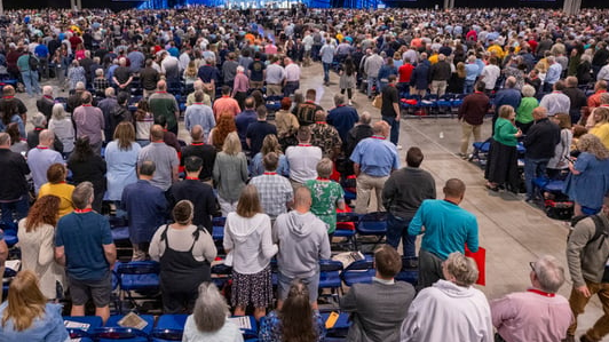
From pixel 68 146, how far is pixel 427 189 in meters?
5.42

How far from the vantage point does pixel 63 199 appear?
4.39m

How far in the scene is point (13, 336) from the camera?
2773 millimetres

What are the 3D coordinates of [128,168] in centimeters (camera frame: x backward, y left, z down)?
(-579, 223, -3)

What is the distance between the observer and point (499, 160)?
8.43m

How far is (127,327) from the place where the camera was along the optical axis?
3.78 m

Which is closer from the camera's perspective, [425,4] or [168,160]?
[168,160]

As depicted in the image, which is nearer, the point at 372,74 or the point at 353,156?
the point at 353,156

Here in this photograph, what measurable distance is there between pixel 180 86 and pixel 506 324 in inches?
424

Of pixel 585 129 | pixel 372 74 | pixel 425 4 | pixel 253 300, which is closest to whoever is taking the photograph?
pixel 253 300

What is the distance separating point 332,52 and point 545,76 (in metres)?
6.32

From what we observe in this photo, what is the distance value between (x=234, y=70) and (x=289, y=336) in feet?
32.6

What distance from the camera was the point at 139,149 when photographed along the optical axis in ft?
19.0

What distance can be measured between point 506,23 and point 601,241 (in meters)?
25.0

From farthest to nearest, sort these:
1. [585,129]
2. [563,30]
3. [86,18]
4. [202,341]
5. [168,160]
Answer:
[86,18] > [563,30] > [585,129] > [168,160] > [202,341]

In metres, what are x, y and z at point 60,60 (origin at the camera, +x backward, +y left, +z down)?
(-15.08, 8.33, -3.78)

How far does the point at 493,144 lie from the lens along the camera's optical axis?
856 centimetres

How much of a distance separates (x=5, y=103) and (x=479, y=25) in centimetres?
2353

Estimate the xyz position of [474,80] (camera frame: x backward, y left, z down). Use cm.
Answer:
(-1413, -472, -259)

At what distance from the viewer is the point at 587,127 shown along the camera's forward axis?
7.63 m

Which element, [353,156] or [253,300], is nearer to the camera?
[253,300]

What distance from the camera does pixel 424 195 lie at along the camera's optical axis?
545 centimetres

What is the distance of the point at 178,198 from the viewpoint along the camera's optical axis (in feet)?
15.6
